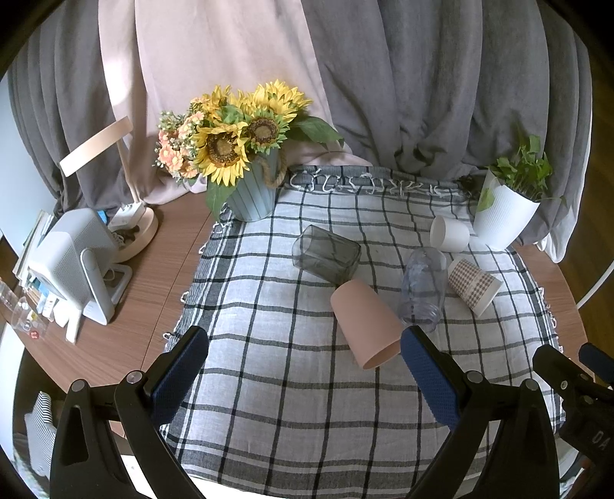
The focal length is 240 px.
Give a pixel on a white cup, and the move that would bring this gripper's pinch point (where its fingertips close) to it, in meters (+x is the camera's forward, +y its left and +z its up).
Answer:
(449, 233), offset (0.235, -0.262, 0.083)

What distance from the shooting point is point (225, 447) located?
215 millimetres

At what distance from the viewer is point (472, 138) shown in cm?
42.7

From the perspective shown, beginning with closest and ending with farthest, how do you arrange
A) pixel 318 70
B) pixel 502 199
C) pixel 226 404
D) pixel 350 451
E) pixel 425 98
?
pixel 350 451 → pixel 226 404 → pixel 502 199 → pixel 425 98 → pixel 318 70

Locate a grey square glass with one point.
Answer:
(326, 255)

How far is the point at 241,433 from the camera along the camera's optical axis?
22.9 cm

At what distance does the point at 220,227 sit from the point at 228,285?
16.3 centimetres

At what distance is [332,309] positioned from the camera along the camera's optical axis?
1.132ft

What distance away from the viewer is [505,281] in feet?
1.143

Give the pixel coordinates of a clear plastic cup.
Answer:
(422, 288)

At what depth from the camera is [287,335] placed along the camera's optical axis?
32.2cm

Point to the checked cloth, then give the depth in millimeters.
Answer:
(269,384), 275 millimeters

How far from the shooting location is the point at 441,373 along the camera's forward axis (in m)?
0.068

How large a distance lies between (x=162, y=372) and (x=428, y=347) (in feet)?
0.342

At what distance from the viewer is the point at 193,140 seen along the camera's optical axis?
10.66 inches

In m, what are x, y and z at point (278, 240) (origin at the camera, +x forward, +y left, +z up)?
(0.447, 0.049, 0.039)

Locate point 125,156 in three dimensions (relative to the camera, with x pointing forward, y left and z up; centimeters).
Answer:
(44.3, 47.0, 27.3)

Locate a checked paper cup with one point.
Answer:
[474,286]

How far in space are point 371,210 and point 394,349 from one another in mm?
313

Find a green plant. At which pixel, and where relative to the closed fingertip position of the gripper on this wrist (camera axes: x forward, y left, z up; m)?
(503, 219), offset (0.218, -0.406, 0.119)

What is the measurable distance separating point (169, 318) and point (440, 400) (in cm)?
39.8

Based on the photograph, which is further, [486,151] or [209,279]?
[486,151]

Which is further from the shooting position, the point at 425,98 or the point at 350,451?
the point at 425,98
